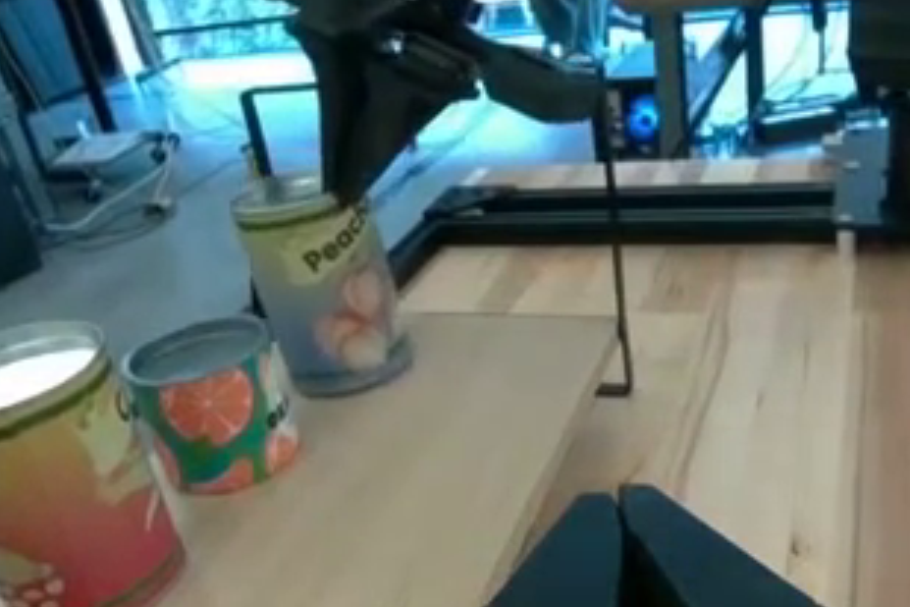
Measured across, the peach-label can comes to 66 mm.
The depth of the peach-label can is 461 mm.
